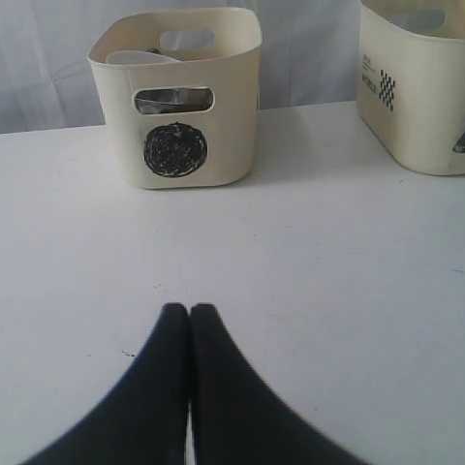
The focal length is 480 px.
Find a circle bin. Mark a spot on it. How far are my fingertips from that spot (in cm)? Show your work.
Where the fingertips would meet: at (188, 338), depth ≈ 12.0 cm
Circle bin: at (187, 145), depth ≈ 48.9 cm
Ahead = object depth − fingertip depth = 48.9 − 12.0 = 36.9 cm
Right of the fingertips ≈ 0.4 cm
Down from the fingertips ≈ -9.9 cm
Straight-line distance = √(ahead² + right² + down²) = √(36.9² + 0.4² + (-9.9)²) = 38.2 cm
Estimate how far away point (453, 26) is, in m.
0.629
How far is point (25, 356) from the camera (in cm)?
34.3
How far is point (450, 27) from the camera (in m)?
0.631
